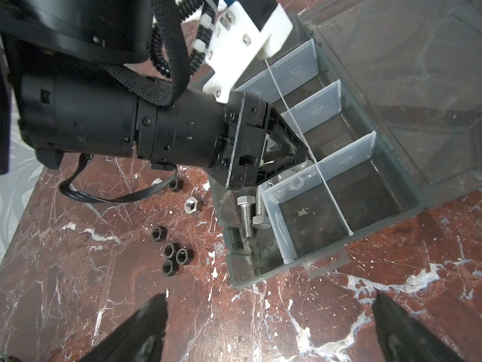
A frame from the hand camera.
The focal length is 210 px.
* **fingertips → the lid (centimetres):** 31.7
